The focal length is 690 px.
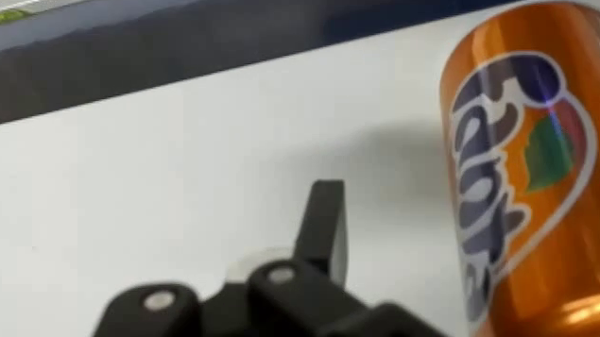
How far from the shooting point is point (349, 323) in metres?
0.098

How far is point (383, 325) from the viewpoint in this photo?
0.317 feet

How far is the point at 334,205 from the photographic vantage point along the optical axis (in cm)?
14.1

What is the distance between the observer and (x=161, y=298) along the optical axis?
4.48 inches

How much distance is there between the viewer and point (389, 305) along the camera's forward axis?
101 mm

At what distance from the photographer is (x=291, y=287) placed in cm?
11.6

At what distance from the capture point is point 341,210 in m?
0.146
